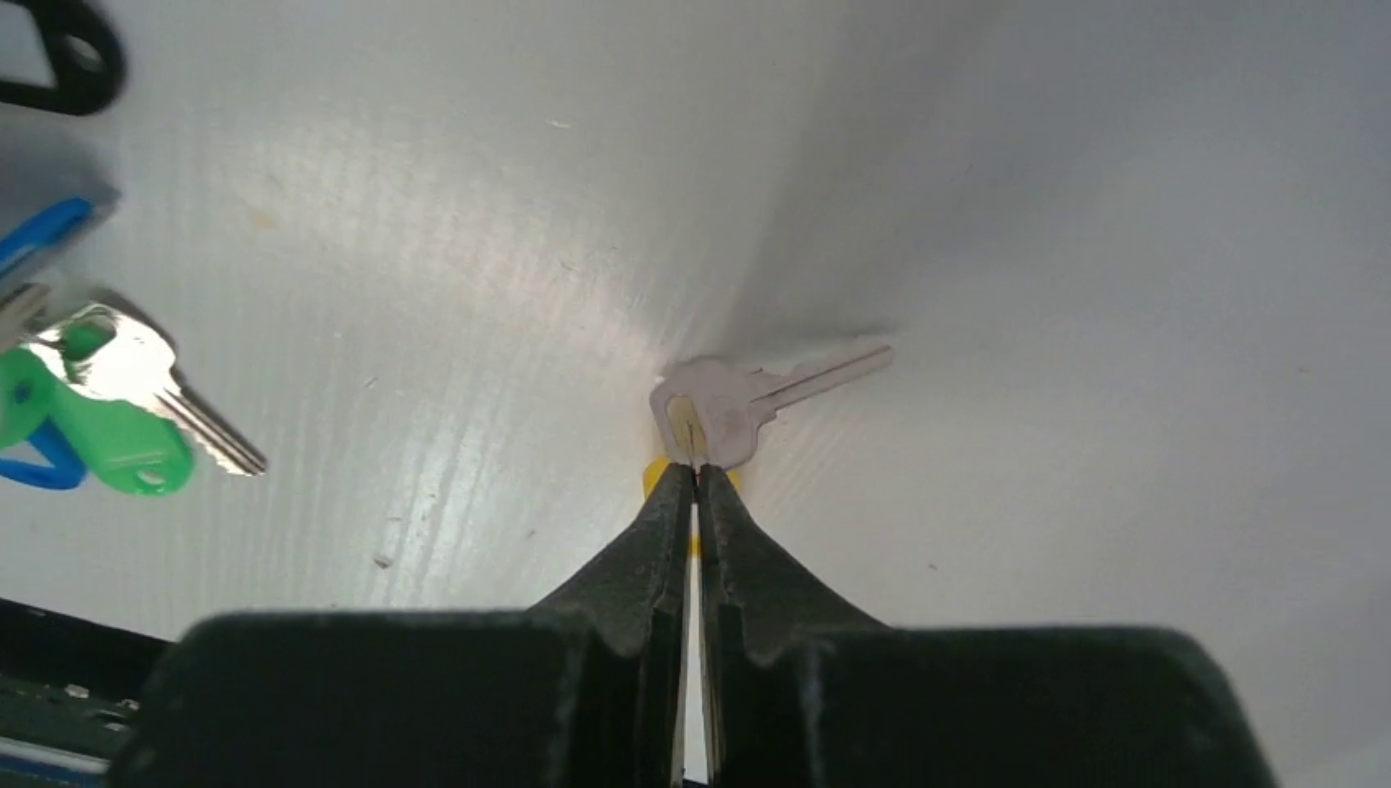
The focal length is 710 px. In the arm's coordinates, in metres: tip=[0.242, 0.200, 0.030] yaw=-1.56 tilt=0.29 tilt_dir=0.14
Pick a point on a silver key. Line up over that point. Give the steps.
Silver key: at (128, 373)
Spot straight below the gripper: (696, 420)
Offset right in the picture ≈ -0.131 m
Offset up in the picture ≈ 0.010 m
Picture right, in the arm's axes = (cos(yaw), sin(yaw)) = (cos(-1.56), sin(-1.56)) = (0.011, -1.000)
Picture up, in the arm's axes = (-sin(yaw), cos(yaw)) = (1.000, 0.011)
Move = offset right * picture right + offset up * picture up = -0.131 * (0.011, -1.000) + 0.010 * (1.000, 0.011) = (0.009, 0.131) m
Goal = tip + move = (0.242, 0.200) + (0.009, 0.131) = (0.251, 0.331) m
Distance to move = sqrt(0.009^2 + 0.131^2) = 0.131 m
Already lined up (within 0.02 m)? 0.131 >= 0.02, so no
